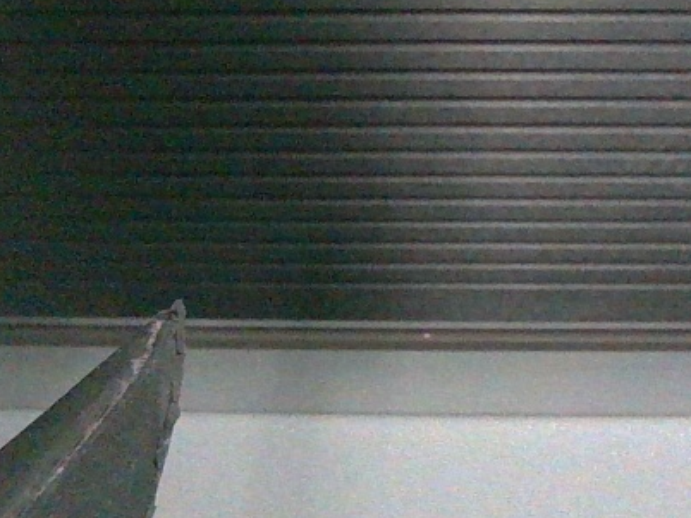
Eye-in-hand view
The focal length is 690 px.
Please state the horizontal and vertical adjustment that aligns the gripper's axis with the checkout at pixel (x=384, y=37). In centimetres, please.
2.4 centimetres to the left and 9.1 centimetres down
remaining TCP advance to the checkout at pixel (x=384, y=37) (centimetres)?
38.7 centimetres
